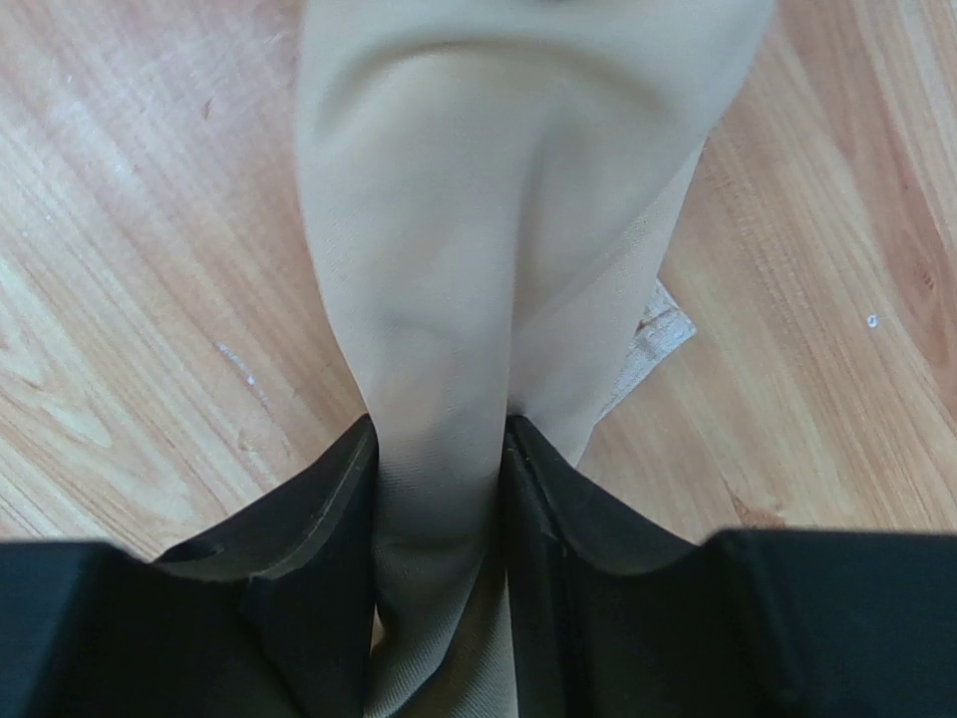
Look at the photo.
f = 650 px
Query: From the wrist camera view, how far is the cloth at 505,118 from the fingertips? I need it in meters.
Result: About 0.070 meters
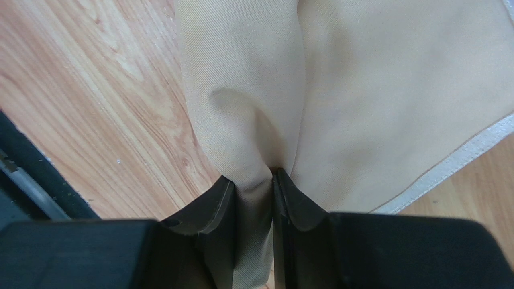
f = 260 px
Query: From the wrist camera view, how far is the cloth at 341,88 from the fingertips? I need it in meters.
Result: About 0.068 meters
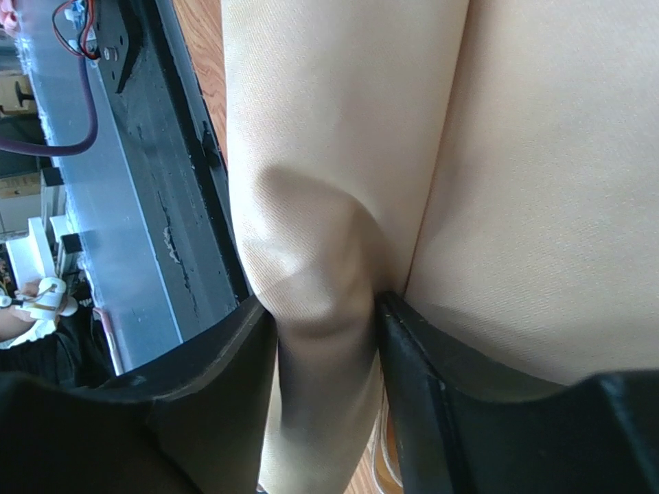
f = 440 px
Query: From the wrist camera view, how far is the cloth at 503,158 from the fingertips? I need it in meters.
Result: About 0.070 meters
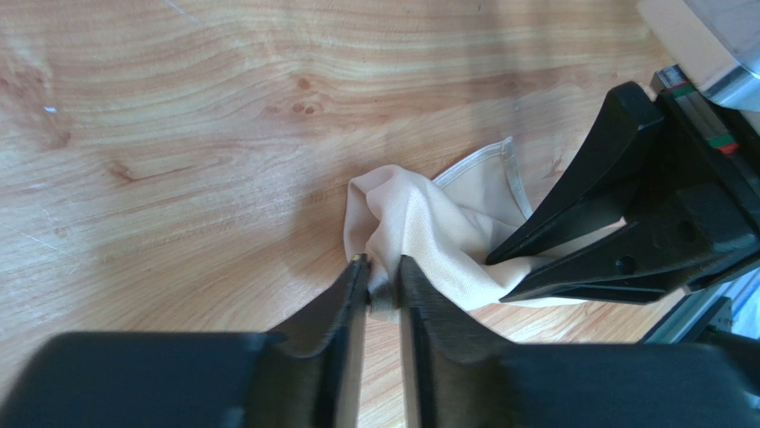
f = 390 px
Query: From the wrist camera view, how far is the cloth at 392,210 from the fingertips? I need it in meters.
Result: About 0.024 meters
